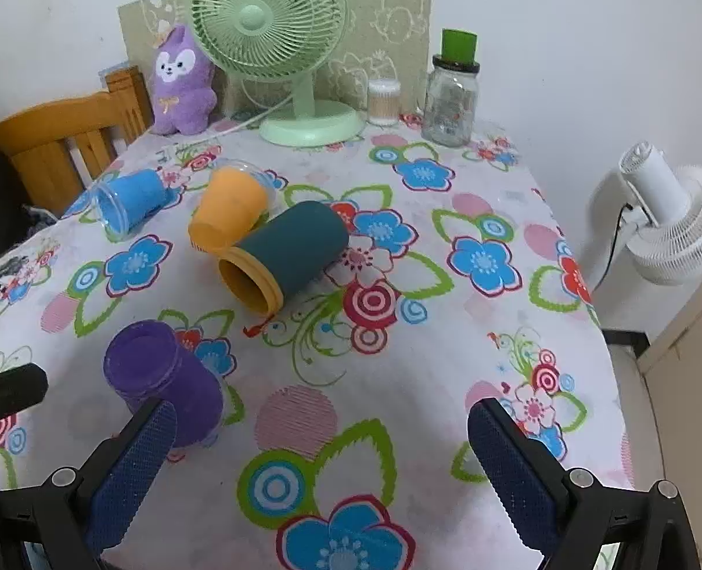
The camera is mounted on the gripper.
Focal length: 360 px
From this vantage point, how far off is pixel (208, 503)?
about 19.4 cm
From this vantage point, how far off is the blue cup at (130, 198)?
about 35.1 cm
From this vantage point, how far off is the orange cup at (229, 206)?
about 32.5 cm
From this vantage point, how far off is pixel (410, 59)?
about 55.0 cm
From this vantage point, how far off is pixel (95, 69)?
about 53.8 cm
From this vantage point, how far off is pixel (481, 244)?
about 37.2 cm
